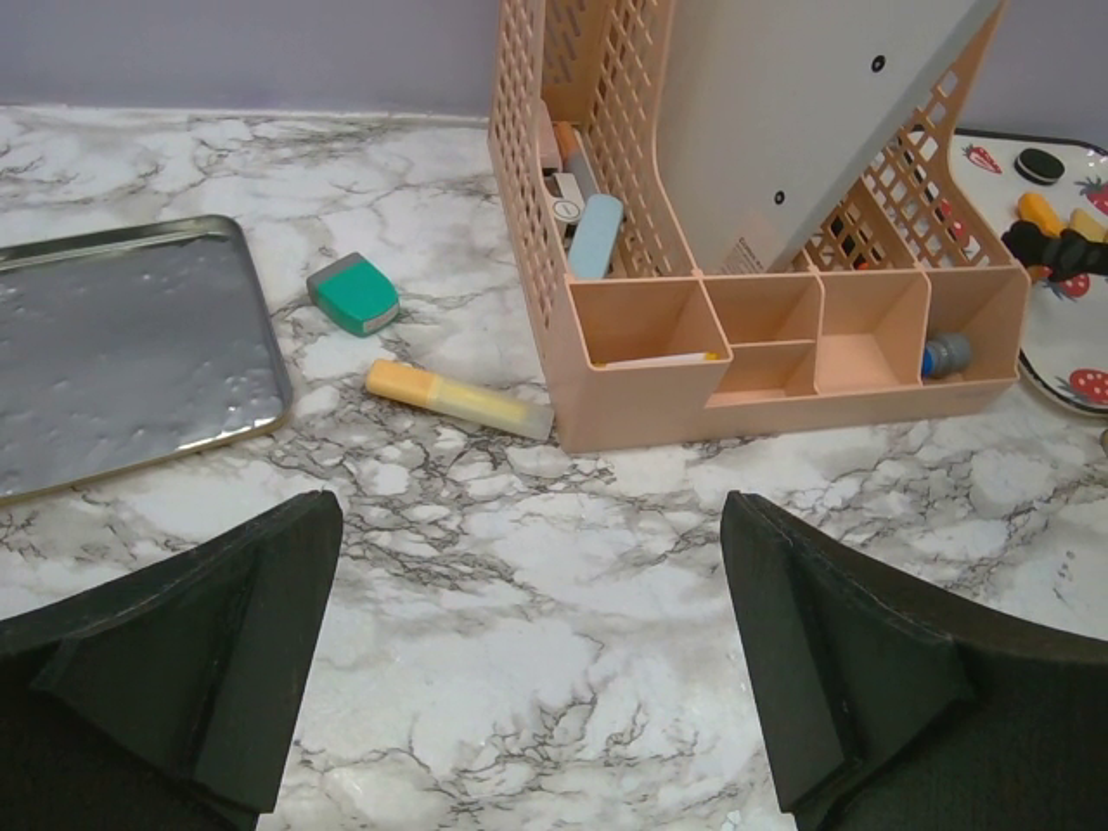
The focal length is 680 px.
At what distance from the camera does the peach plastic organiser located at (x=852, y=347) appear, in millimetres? 482 millimetres
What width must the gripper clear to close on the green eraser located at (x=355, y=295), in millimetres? 56 millimetres
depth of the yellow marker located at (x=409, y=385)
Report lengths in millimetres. 417 millimetres
